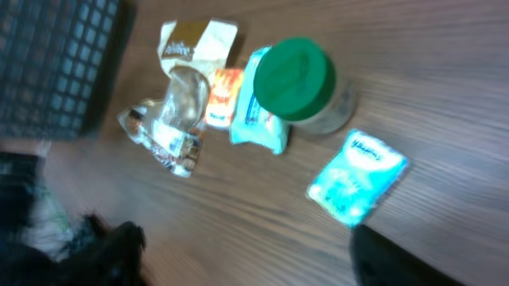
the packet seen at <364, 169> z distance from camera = 0.21 meters
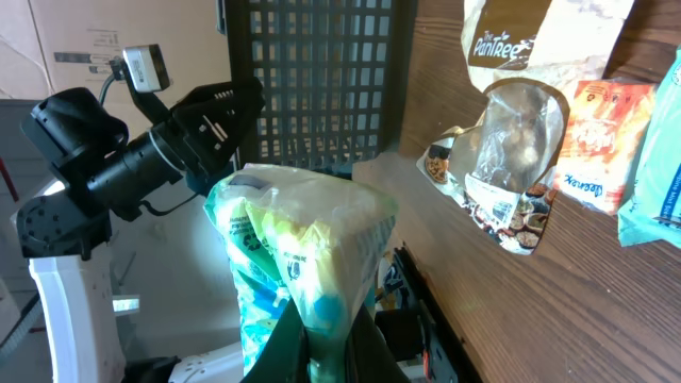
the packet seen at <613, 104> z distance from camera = 0.20 meters
